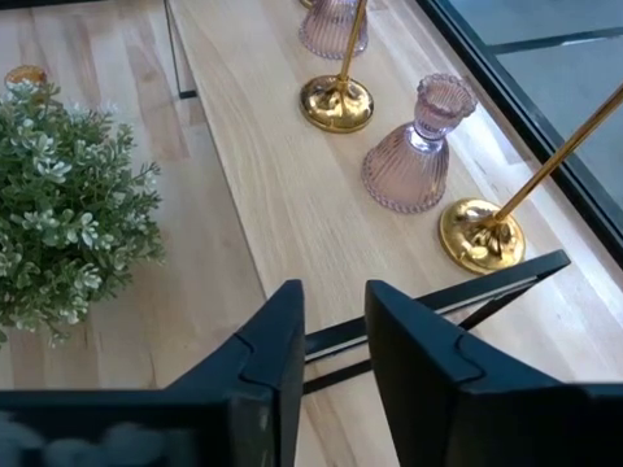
From where this photo was taken, how far away is point (x=252, y=27)? Answer in m. Number only. 0.412
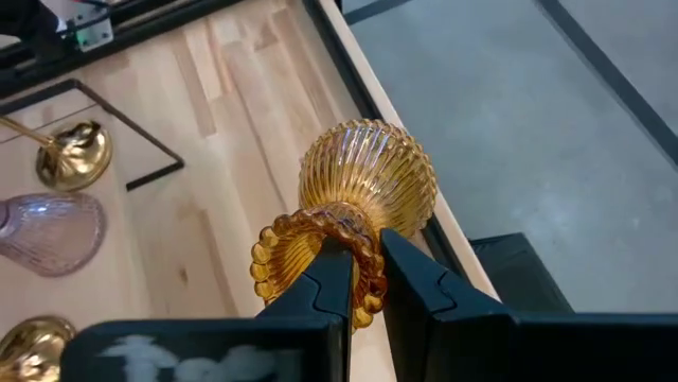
From where this photo was taken, how far away is point (x=463, y=295)? Answer in m. Number only. 0.066
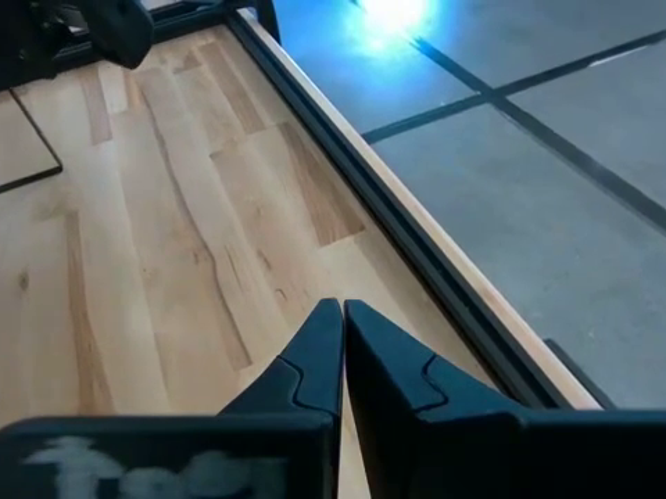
From where this photo was taken, how far away is point (x=192, y=61)? Answer in m. Number only. 0.578
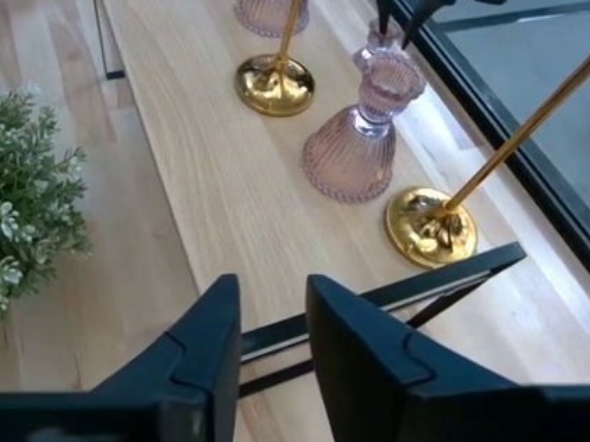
From where this photo was taken, how far away is point (x=254, y=388)? Answer in m. Number only. 0.395
